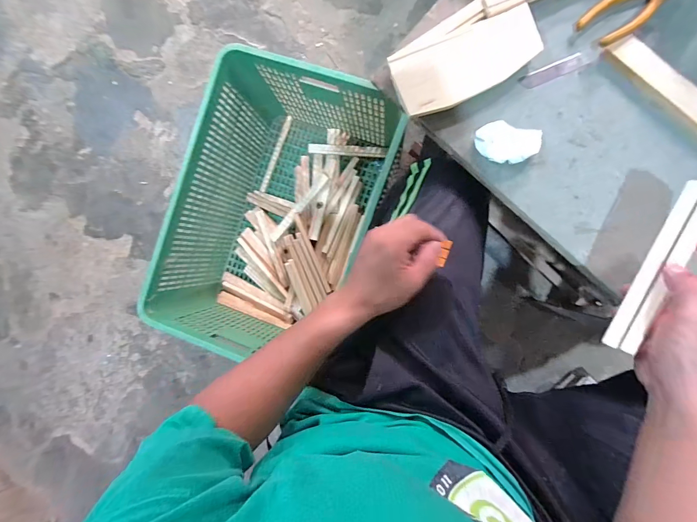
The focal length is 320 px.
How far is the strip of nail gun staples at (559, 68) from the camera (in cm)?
42.0
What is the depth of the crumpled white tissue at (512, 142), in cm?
41.7
